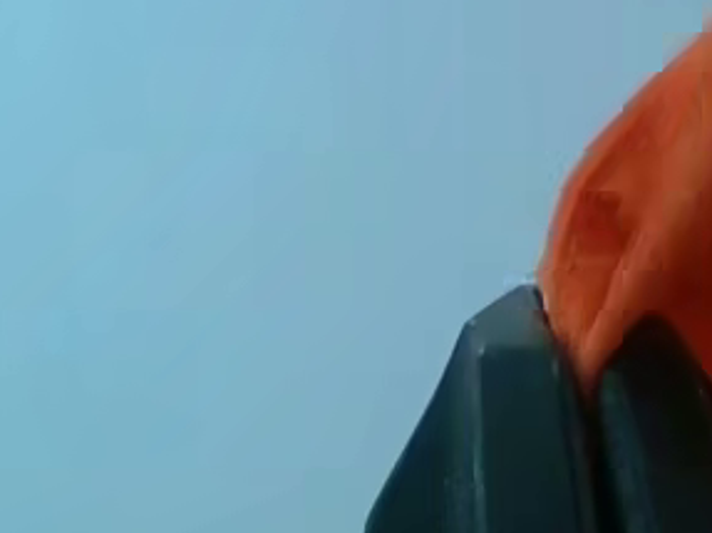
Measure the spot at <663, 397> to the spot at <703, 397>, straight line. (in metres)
0.003
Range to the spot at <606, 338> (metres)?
0.078
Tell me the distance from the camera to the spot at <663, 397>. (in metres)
0.073
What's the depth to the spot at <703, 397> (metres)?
0.073
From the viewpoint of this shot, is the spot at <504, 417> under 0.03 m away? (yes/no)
no
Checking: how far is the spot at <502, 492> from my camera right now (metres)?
0.067
